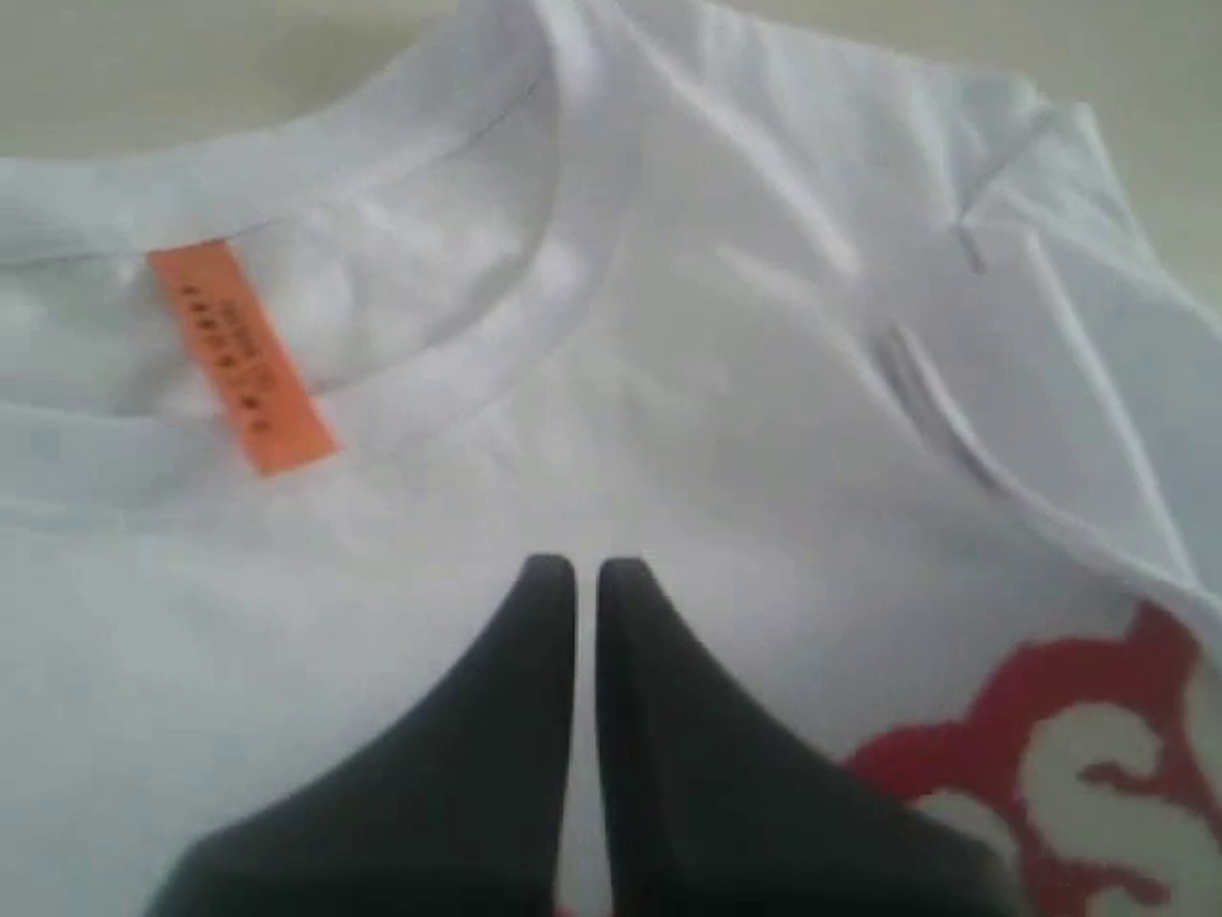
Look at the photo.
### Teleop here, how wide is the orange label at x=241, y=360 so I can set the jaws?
Looks like 1.4 cm.

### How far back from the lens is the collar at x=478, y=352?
I'd estimate 18.8 cm.

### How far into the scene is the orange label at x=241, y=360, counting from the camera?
About 16.5 cm.

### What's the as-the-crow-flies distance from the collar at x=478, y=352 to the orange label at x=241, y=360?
It's about 4.4 cm.

